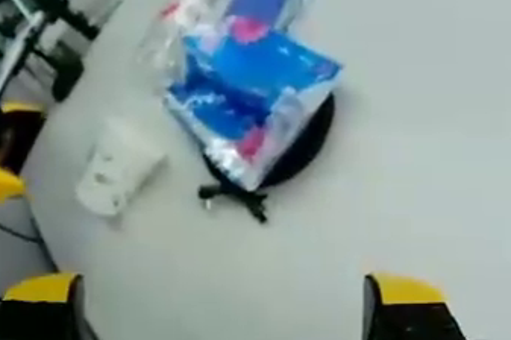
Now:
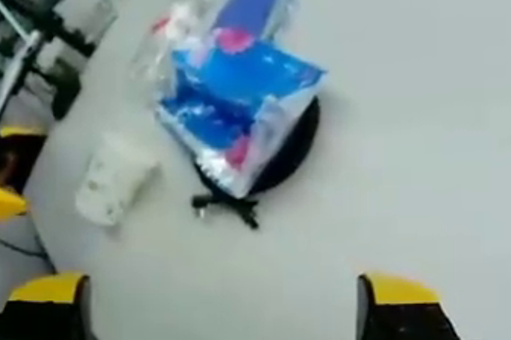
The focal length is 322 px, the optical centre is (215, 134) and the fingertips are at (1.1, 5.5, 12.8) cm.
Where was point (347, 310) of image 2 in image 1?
[354, 309]
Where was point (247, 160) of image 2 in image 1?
[261, 152]
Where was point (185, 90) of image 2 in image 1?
[196, 77]
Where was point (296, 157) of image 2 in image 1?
[310, 150]
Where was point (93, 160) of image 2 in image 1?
[97, 150]
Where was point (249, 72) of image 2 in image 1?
[263, 62]
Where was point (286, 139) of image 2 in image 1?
[301, 133]
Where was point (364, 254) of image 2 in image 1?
[373, 251]
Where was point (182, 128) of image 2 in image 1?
[191, 116]
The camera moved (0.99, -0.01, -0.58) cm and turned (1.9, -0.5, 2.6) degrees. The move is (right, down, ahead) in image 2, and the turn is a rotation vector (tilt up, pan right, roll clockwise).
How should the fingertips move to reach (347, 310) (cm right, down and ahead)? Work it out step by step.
Same point in image 1: (354, 309)
Lens distortion: too large to triangulate
Estimated depth: about 14.7 cm
Right of the camera: about 7.3 cm
Down from the camera: about 9.7 cm
Offset = (right, down, depth) - fingertips = (7.3, 9.7, 14.7) - (1.1, 5.5, 12.8) = (6.2, 4.2, 1.9) cm
Between the fingers? no
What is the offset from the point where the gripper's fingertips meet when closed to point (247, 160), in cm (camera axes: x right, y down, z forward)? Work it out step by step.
Same point in image 1: (261, 152)
Lens distortion: small
Corrected for the turn = (261, 152) rotated by (-1.9, 0.5, -2.6) degrees = (265, 161)
Parallax in x = 265 - 247 = 18 px
Pixels from centre = 265 - 215 = 50 px
Depth = (focal length * move right - pixels from centre * move ahead) / parallax = (322 * 0.99 - 50 * (-0.58)) / 18 = (318.78 - (-29)) / 18 = 347.78 / 18 = 19.3 cm
Right of the camera = (x - centre x) * depth / focal length = (247 - 215) * 19.3 / 322 = 1.9 cm
Down from the camera = (y - centre y) * depth / focal length = (160 - 134) * 19.3 / 322 = 1.6 cm
Offset = (right, down, depth) - fingertips = (1.9, 1.6, 19.3) - (1.1, 5.5, 12.8) = (0.8, -3.9, 6.5) cm
Between the fingers? no
